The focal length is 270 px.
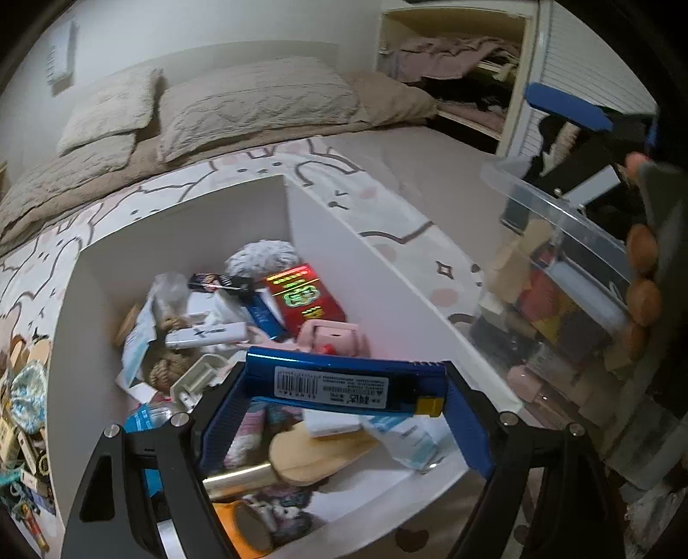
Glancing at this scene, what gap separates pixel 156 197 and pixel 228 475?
584mm

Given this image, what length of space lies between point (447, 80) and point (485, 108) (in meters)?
0.206

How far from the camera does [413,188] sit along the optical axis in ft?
1.667

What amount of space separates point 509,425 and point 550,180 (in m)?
0.235

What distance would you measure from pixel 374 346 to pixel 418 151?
678 mm

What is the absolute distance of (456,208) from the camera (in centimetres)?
46.3

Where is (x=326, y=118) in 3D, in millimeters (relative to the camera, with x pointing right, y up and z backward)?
(-50, 568, -711)

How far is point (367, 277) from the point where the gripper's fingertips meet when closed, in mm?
87

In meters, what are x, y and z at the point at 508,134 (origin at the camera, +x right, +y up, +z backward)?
(0.562, 0.541, -0.638)

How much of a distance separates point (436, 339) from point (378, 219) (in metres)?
0.306

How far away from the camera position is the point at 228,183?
0.494 m

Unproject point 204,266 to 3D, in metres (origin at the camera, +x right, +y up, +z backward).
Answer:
(-0.165, 0.034, -0.286)

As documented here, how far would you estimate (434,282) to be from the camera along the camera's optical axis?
0.335m

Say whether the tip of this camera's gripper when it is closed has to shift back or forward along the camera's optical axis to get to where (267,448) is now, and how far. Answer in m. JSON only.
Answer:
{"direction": "forward", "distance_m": 0.025}

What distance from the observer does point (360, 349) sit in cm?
22.9

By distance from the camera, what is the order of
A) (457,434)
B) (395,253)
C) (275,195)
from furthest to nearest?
(395,253) > (275,195) > (457,434)

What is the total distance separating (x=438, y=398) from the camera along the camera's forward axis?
0.095m

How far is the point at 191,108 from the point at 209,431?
88.2 centimetres

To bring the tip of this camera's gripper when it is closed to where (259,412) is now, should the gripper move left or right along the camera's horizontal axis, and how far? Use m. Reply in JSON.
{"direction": "left", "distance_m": 0.056}

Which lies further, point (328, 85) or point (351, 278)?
point (328, 85)

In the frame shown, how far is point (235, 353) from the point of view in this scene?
0.720 ft

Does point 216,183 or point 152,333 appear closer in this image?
point 152,333

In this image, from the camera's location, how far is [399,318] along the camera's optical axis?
0.179 m

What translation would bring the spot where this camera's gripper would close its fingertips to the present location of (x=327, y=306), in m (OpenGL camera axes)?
(-0.014, 0.023, -0.133)

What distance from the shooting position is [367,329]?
23.0cm

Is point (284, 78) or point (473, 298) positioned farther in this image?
point (284, 78)

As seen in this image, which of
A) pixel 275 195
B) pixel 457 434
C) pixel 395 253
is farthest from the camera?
pixel 395 253
